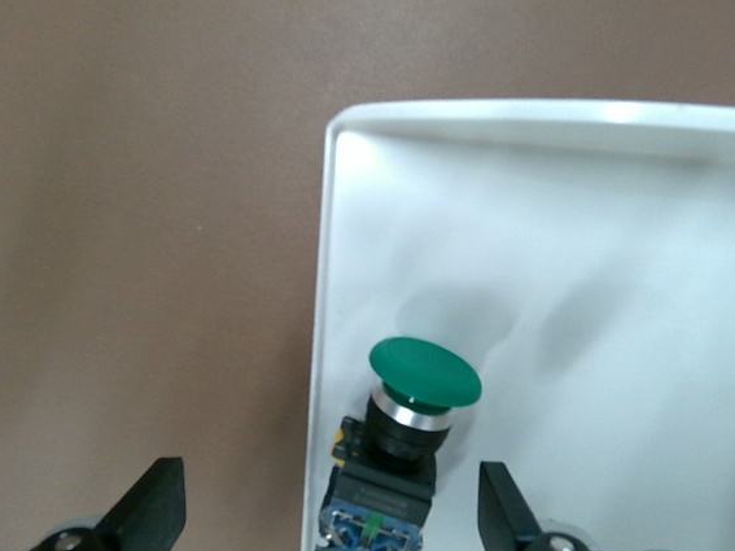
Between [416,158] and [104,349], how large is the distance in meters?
0.21

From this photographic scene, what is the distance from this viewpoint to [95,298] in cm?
27.4

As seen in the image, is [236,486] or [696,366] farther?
[236,486]

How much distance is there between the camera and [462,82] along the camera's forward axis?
24.0 centimetres

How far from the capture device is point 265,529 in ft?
0.96

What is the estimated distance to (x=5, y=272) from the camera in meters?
0.27

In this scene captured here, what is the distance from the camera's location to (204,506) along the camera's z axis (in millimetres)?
293

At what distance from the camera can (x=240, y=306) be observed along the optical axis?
269 mm

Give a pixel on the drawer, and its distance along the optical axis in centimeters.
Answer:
[329, 302], 17.9 centimeters

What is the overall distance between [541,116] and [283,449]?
0.755 ft

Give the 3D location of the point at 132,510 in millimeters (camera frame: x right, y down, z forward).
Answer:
(-56, 56, 118)

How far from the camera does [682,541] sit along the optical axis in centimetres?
18.4

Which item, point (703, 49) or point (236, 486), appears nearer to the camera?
point (703, 49)

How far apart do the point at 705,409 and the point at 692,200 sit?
0.243ft

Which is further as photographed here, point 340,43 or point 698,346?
point 340,43

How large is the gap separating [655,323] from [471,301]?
0.06 meters

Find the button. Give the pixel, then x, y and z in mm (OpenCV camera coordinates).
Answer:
[425, 370], at (19, 31, 161)

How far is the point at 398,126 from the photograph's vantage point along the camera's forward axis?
0.522 ft

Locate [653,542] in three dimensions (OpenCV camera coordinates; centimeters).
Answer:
(10.9, 10.2, 18.6)
